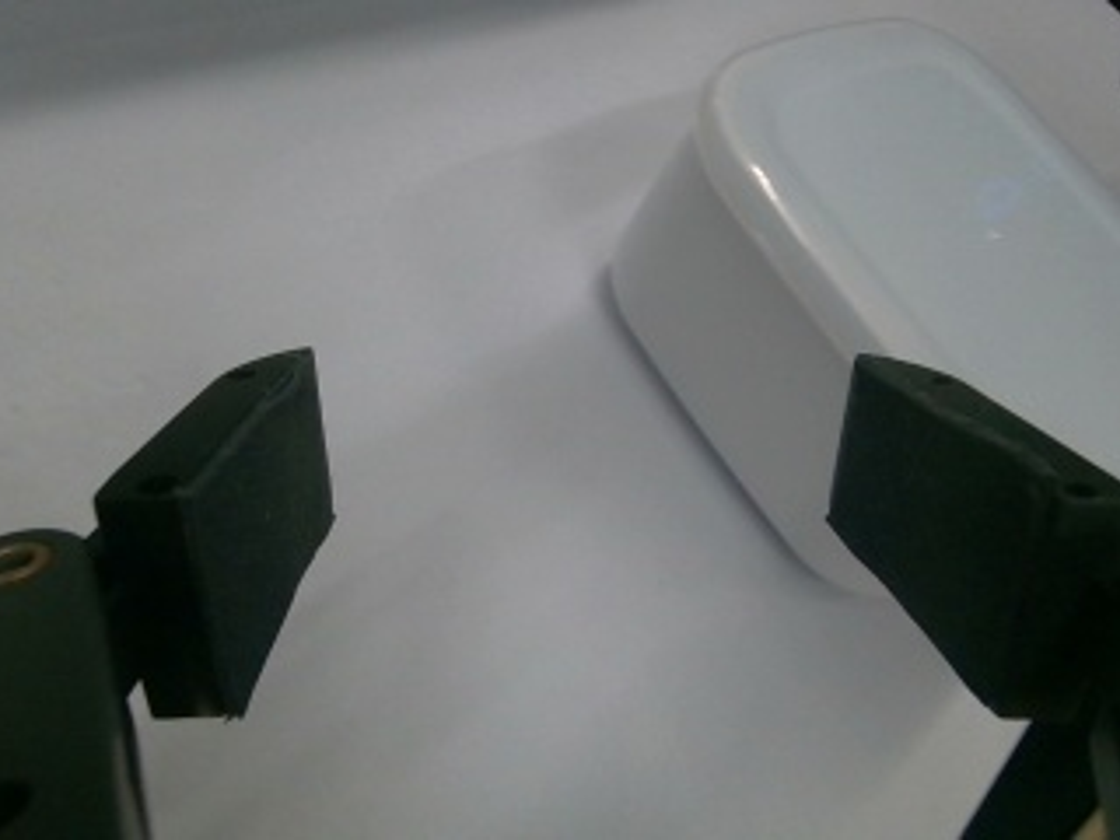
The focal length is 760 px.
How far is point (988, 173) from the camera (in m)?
0.180
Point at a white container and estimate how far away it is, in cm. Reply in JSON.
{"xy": [873, 218], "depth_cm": 15.5}
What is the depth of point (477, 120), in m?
0.220
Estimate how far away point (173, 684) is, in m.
0.077
